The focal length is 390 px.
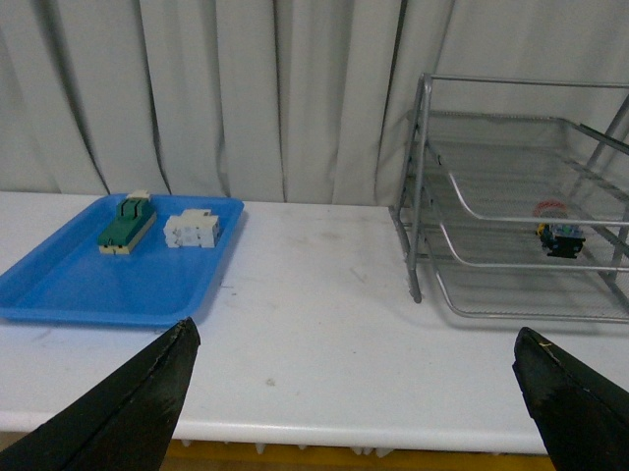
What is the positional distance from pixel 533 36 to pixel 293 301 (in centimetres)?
52.1

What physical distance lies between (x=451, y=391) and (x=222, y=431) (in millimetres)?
229

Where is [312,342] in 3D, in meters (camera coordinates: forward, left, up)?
(0.451, 0.002, -0.117)

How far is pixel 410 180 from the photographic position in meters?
0.699

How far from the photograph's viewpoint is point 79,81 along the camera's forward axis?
632mm

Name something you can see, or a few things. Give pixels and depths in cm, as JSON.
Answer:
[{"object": "green-and-beige block", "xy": [126, 223], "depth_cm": 62.0}]

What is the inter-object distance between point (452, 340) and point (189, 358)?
420 millimetres

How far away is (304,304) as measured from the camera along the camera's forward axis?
1.666 ft

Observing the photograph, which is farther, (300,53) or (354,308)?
(300,53)

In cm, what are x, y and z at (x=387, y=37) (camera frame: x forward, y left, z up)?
(57.4, -10.8, 30.0)

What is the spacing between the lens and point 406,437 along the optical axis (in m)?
0.358

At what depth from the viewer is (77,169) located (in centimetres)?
71.6

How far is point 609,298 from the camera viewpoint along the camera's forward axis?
0.530 meters

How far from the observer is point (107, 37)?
0.595 metres

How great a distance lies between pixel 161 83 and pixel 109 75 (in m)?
0.086

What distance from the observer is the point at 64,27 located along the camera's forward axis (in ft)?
1.930

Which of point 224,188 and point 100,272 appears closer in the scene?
point 100,272
